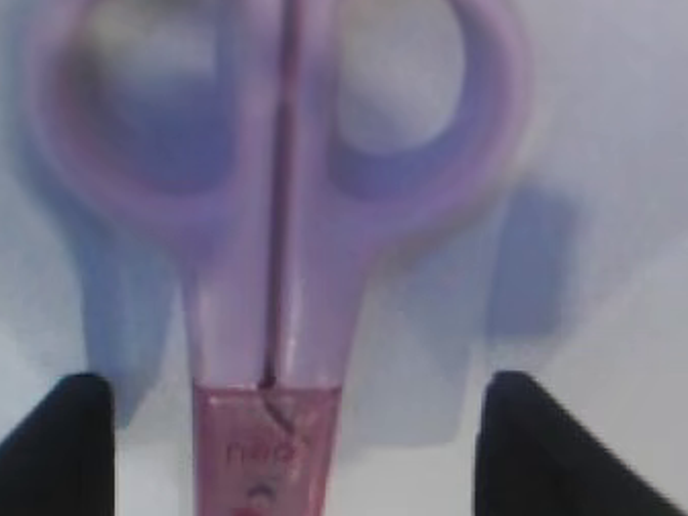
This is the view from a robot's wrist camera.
<question>Please give distance of point (617, 404) from point (433, 187). Give it in centimeters. Round it.</question>
<answer>around 4 centimeters</answer>
<question>point (136, 54) further from lens than point (643, 347)
(yes/no)</question>
<answer>no</answer>
<question>Depth reading at point (412, 228) (centimeters)? Round it.</question>
<answer>around 12 centimeters</answer>
<question>What is the depth value of point (498, 144) (centimeters)? Round it.</question>
<answer>around 12 centimeters</answer>
